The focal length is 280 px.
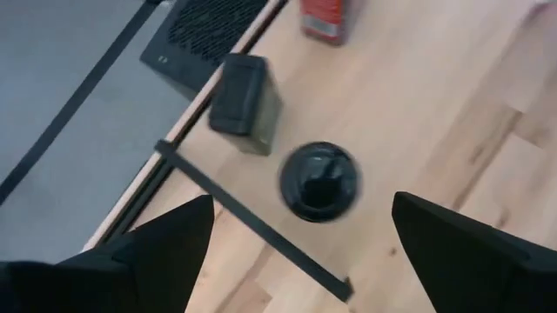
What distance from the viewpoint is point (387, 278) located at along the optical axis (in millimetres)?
368

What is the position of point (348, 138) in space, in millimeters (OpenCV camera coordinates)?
(61, -19, 256)

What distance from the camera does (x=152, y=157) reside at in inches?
16.66

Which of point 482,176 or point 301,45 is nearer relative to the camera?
point 301,45

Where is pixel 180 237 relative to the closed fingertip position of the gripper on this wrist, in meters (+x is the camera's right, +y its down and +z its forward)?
(-0.038, 0.003, -0.031)

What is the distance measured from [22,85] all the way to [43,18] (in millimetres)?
360

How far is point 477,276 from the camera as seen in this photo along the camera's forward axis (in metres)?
0.068

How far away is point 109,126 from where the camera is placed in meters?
1.270

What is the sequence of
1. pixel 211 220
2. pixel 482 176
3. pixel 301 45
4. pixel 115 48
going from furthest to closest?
pixel 115 48, pixel 482 176, pixel 301 45, pixel 211 220

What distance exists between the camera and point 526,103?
1.243 ft

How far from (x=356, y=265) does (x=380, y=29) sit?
0.719ft

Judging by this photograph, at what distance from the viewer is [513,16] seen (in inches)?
9.98

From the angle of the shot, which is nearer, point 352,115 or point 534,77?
point 352,115

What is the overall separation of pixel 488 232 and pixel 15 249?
1739 mm

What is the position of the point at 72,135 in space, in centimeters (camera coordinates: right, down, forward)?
(-96.2, -11.1, 128.9)

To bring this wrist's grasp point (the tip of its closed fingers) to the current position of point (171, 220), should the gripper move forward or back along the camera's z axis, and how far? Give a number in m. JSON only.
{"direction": "back", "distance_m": 0.029}

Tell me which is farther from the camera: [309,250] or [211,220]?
[309,250]

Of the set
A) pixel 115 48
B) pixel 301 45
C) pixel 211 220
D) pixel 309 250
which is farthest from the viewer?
pixel 115 48

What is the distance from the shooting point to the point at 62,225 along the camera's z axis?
1227 millimetres

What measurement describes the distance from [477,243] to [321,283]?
15.6 cm

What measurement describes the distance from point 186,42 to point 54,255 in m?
1.186

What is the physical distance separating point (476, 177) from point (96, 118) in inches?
57.23

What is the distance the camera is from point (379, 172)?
0.814 ft

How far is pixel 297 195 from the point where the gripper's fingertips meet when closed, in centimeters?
4.0

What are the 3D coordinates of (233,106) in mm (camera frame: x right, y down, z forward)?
(-31, -35, 187)

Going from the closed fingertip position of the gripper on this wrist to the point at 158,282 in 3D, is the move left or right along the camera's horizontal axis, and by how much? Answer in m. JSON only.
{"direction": "left", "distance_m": 0.040}

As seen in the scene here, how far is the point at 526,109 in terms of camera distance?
0.378 metres
